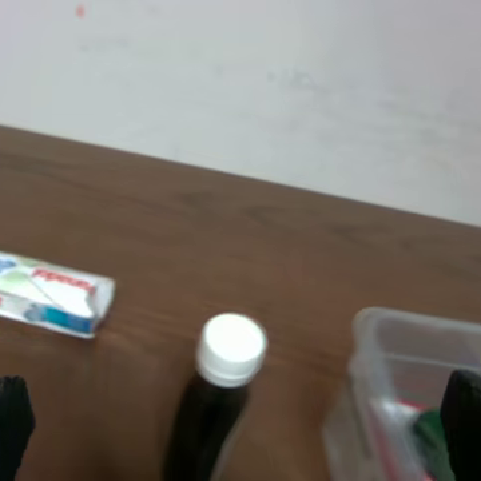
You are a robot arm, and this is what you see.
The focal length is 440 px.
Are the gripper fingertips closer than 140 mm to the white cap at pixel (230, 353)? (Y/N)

Y

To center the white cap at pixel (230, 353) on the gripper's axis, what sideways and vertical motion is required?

right: 2 mm / down: 58 mm

